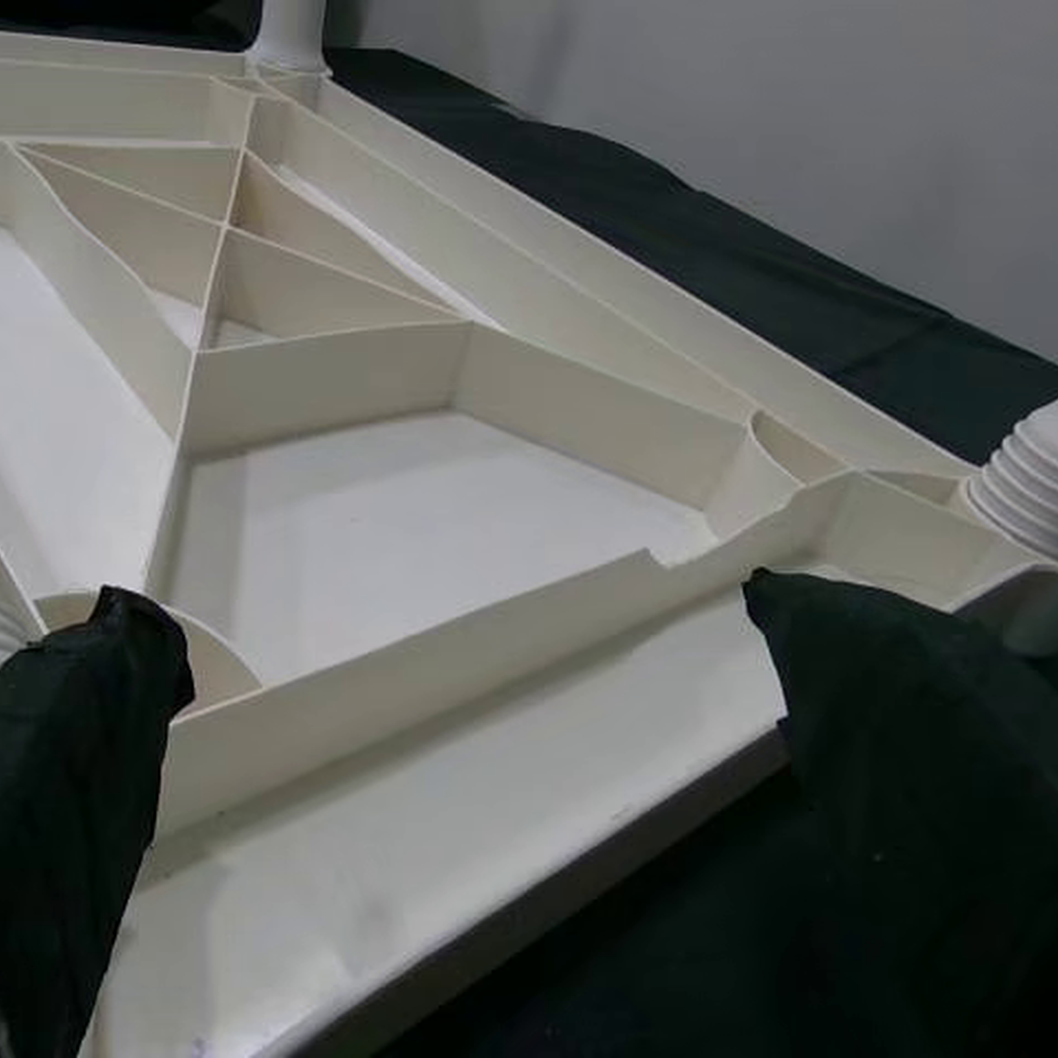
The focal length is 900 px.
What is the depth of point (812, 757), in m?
0.09
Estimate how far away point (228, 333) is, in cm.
31.4
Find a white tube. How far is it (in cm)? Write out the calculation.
Pixel: (283, 45)
Opposite edges: (258, 36), (322, 36)
Span in pixels = 322 - 258 = 64 px
Real span ~ 3.8 cm
Distance = focal length * real span / span in pixels = 900 * 3.8 / 64 = 53.4 cm
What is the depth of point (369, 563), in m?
0.24
